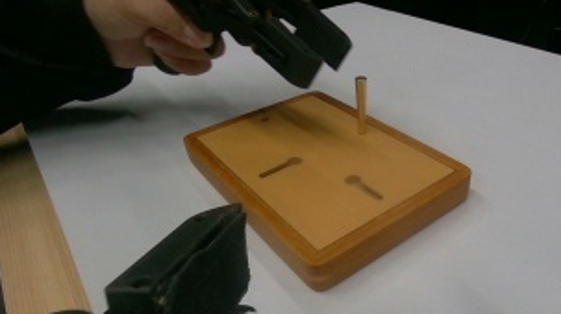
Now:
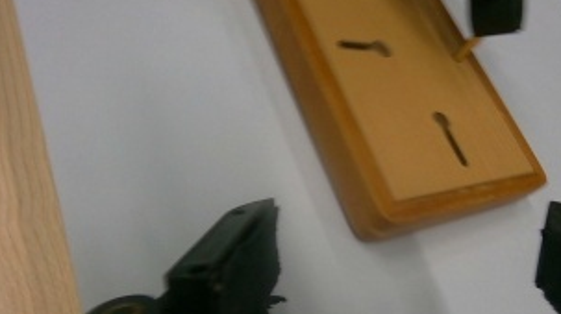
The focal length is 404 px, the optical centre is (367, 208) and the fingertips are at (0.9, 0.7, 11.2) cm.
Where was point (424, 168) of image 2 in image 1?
[341, 218]
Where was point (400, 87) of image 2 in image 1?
[314, 176]
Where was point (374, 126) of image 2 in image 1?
[296, 211]
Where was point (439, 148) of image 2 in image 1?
[354, 199]
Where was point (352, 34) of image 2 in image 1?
[269, 164]
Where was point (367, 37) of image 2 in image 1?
[281, 160]
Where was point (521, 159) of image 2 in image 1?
[438, 168]
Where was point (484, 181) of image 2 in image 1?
[401, 201]
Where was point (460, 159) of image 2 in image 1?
[375, 197]
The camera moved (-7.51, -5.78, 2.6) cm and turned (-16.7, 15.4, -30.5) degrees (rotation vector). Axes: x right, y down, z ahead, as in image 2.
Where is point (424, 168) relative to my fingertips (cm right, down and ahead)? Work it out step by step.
Match in image 1: (341, 218)
Lens distortion: small
Without the rotation = (341, 218) rotated by (16.7, -15.4, 30.5) degrees = (260, 53)
Parallax in x = 260 - 424 = -164 px
Pixels from centre = 260 - 367 = -107 px
Depth = (focal length * move right - pixels from centre * move ahead) / parallax = (404 * (-7.51) - (-107) * 2.6) / (-164) = (-3034.04 - (-278.2)) / (-164) = -2755.84 / (-164) = 16.8 cm
Right of the camera = (x - centre x) * depth / focal length = (424 - 367) * 16.8 / 404 = 2.4 cm
Down from the camera = (y - centre y) * depth / focal length = (168 - 208) * 16.8 / 404 = -1.7 cm
Offset = (right, down, depth) - fingertips = (2.4, -1.7, 16.8) - (0.9, 0.7, 11.2) = (1.5, -2.4, 5.6) cm
Between the fingers? no
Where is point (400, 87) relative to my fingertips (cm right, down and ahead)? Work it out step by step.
Match in image 1: (314, 176)
Lens distortion: small
Without the rotation = (314, 176) rotated by (16.7, -15.4, 30.5) degrees = (254, -9)
Parallax in x = 254 - 400 = -146 px
Pixels from centre = 254 - 367 = -113 px
Depth = (focal length * move right - pixels from centre * move ahead) / parallax = (404 * (-7.51) - (-113) * 2.6) / (-146) = (-3034.04 - (-293.8)) / (-146) = -2740.24 / (-146) = 18.8 cm
Right of the camera = (x - centre x) * depth / focal length = (400 - 367) * 18.8 / 404 = 1.5 cm
Down from the camera = (y - centre y) * depth / focal length = (87 - 208) * 18.8 / 404 = -5.6 cm
Offset = (right, down, depth) - fingertips = (1.5, -5.6, 18.8) - (0.9, 0.7, 11.2) = (0.6, -6.3, 7.6) cm
Between the fingers? no
